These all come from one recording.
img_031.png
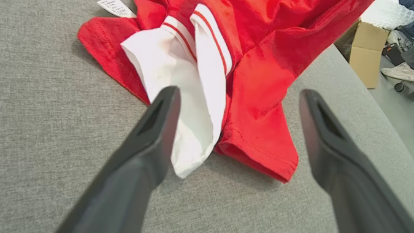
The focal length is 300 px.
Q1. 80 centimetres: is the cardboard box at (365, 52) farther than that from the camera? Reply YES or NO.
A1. YES

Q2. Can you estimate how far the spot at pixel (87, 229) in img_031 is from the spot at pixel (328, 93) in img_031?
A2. About 42.8 centimetres

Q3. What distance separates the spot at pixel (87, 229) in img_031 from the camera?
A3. About 6.6 centimetres

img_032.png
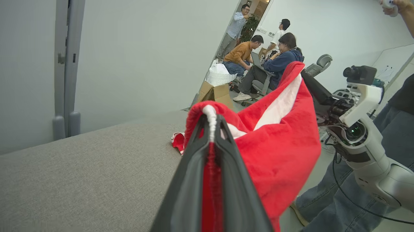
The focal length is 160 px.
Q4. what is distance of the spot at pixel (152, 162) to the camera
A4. About 44.1 centimetres

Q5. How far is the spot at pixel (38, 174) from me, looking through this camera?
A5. About 30.1 centimetres

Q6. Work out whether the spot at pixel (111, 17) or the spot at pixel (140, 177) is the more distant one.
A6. The spot at pixel (111, 17)

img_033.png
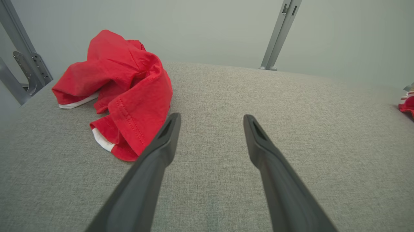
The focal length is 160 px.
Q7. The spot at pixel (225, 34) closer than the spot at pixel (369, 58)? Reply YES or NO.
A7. YES

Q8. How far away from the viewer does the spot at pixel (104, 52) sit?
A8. About 18.6 centimetres

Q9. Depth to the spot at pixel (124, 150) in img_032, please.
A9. About 43.5 centimetres

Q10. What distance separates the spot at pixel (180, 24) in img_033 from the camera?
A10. About 54.3 centimetres

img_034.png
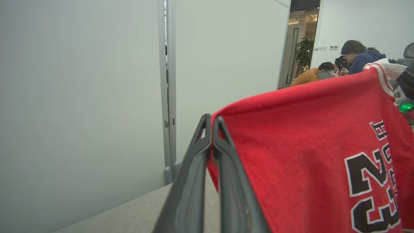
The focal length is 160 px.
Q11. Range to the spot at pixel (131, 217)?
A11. About 37.6 centimetres

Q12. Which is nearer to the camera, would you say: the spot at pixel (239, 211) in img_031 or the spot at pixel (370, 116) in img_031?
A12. The spot at pixel (239, 211) in img_031

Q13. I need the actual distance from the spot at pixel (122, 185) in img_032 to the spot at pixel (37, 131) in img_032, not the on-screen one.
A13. About 51.5 centimetres

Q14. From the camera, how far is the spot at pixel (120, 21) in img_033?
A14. About 49.6 centimetres

